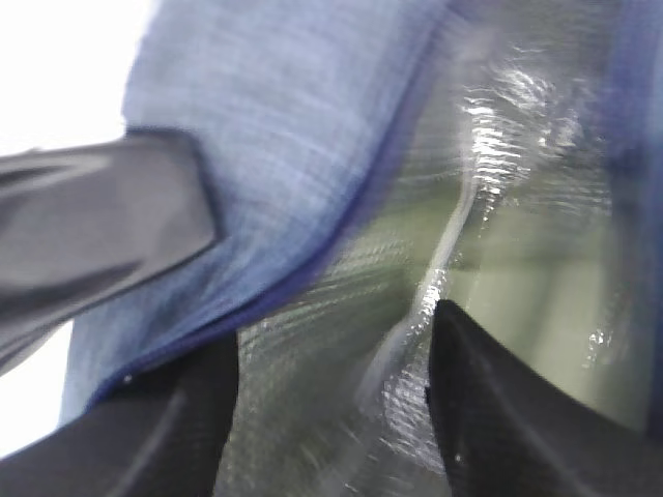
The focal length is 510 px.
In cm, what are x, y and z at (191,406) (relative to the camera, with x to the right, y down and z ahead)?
(-2.4, 2.9, 8.5)

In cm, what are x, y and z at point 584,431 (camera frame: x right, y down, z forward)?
(3.4, 2.7, 7.0)

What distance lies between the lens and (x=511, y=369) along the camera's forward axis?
8.8 centimetres

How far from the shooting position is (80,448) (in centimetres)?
6.5

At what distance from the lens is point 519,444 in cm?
6.8

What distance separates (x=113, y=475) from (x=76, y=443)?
11mm

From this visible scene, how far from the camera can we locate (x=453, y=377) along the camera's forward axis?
98 millimetres

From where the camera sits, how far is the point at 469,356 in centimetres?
9.1

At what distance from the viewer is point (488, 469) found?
0.080m

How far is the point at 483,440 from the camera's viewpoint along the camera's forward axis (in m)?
0.082

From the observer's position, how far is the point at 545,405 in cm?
7.7

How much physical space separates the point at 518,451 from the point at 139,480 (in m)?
0.048

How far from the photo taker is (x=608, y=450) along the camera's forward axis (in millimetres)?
64

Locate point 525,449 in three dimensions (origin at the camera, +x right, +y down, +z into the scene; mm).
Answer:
(25, 28, 66)
